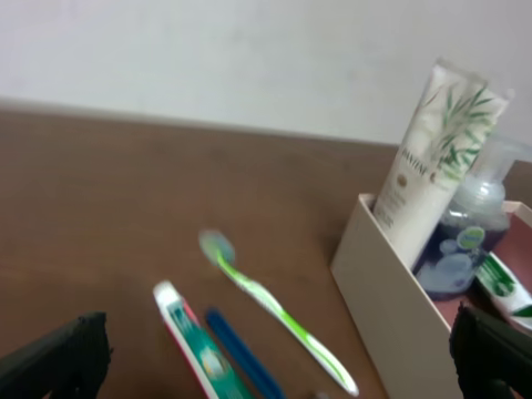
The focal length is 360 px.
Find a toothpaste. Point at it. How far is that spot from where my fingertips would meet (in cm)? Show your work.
Where the fingertips would meet: pixel (270, 328), depth ≈ 9.5 cm
Toothpaste: pixel (510, 297), depth ≈ 31.3 cm
Forward = object depth - fingertip depth = 31.3 - 9.5 = 21.8 cm
Right of the fingertips ≈ 20.9 cm
Down from the fingertips ≈ 5.1 cm
Straight-line distance = sqrt(forward^2 + right^2 + down^2) = sqrt(21.8^2 + 20.9^2 + 5.1^2) = 30.6 cm
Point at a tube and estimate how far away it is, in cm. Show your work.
Pixel: (461, 109)
Opposite edges: (385, 233), (476, 76)
Span in the image = sqrt((476 - 385)^2 + (233 - 76)^2) = 181 px
True span ≈ 12.5 cm
Distance from the camera = focal length * true span / span in the image = 360 * 12.5 / 181 = 24.9 cm
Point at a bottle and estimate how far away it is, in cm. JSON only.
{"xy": [473, 225], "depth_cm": 30.2}
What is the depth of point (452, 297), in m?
0.354
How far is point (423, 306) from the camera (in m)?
0.222
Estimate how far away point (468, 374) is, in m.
0.087
